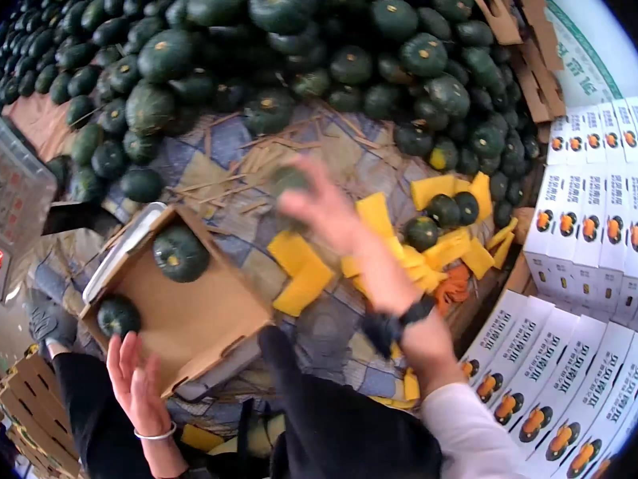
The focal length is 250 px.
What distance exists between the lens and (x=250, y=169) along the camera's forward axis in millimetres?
438

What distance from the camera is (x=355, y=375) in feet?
1.699

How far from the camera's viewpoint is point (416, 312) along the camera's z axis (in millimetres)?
291

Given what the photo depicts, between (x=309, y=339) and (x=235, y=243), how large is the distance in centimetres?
23.4

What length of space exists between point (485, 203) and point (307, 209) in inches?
21.74

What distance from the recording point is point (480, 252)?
577 mm

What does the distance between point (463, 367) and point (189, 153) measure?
31.17 inches

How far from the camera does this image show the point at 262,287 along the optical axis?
472mm

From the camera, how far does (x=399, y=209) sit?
20.63 inches

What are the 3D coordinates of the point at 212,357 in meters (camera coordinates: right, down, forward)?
(-0.182, 0.205, 0.361)

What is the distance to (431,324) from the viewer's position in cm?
28.4

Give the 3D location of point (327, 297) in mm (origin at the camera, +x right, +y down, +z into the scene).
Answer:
(19, 122, 510)

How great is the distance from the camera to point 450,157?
49.9cm

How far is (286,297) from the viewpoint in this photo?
46.9cm

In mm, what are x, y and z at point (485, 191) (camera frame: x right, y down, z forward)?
(448, -124, 537)

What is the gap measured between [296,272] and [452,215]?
1.167ft
